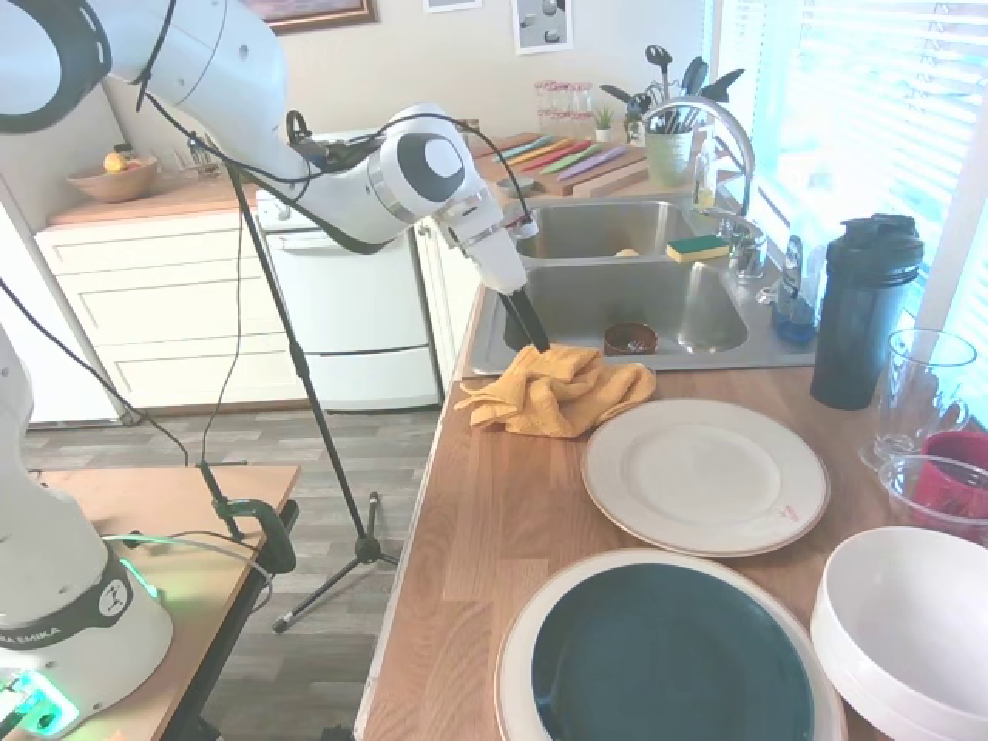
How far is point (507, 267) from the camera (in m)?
0.738
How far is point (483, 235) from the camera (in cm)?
74.4
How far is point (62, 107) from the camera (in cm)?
41.5
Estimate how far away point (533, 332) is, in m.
0.807
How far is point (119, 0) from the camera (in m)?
0.448
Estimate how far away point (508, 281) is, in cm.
74.1
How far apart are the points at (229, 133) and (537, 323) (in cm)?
42.0
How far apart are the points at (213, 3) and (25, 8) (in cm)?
14.7
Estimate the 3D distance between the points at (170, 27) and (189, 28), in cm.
1.3
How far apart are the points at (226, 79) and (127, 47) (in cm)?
7.2
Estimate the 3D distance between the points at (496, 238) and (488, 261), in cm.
3.0
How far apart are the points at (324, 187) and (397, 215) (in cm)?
9.5
